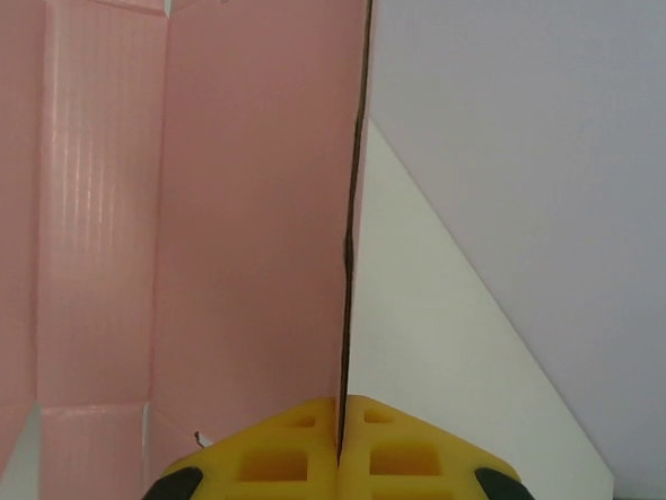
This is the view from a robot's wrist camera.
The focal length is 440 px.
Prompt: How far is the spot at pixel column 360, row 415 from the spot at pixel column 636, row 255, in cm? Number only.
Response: 49.2

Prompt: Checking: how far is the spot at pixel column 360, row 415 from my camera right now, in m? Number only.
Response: 0.082

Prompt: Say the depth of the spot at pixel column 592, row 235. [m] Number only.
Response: 0.474

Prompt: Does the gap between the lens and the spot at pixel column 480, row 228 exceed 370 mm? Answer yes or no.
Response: yes

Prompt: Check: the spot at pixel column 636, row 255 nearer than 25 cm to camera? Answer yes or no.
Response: no

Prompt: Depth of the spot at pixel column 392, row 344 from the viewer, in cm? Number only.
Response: 43.5

